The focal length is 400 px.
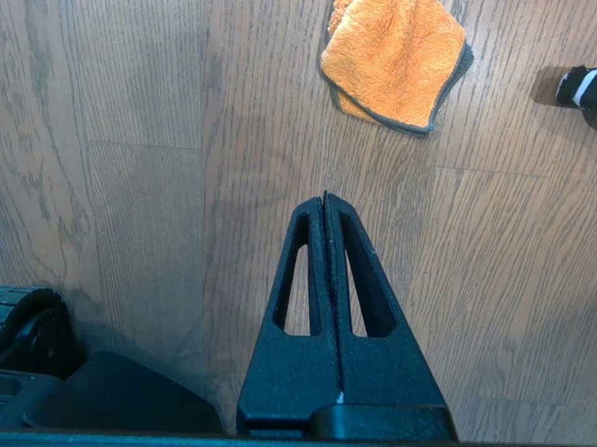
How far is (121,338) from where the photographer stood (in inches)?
20.69

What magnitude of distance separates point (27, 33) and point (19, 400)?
0.350 m

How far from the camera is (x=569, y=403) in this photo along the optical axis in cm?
56.5

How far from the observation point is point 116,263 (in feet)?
1.596

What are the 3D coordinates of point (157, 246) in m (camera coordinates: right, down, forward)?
(-0.172, 0.028, 0.477)

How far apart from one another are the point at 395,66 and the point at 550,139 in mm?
197

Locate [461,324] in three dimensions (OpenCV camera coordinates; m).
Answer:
(0.207, 0.130, 0.514)

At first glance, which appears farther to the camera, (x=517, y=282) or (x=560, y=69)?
(x=517, y=282)

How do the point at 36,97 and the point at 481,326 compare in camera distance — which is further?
the point at 481,326

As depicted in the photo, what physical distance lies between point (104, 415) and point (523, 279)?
1.609 ft

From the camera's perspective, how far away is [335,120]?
0.422 metres

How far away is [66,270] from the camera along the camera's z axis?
0.492m

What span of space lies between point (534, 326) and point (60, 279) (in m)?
0.611

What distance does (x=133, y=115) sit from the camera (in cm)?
42.3

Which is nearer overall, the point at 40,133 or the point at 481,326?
the point at 40,133

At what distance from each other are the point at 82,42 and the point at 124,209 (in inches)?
7.11

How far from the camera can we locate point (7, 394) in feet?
1.081

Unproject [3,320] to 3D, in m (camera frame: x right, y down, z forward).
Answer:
(-0.303, 0.099, 0.397)

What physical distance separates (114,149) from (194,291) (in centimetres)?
19.2

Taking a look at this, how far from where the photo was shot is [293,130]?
0.426 meters

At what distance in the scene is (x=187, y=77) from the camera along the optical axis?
1.343ft

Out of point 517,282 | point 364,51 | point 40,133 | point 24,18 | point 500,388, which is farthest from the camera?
point 500,388

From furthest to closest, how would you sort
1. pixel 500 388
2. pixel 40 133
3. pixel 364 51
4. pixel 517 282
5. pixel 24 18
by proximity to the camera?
pixel 500 388 → pixel 517 282 → pixel 40 133 → pixel 24 18 → pixel 364 51
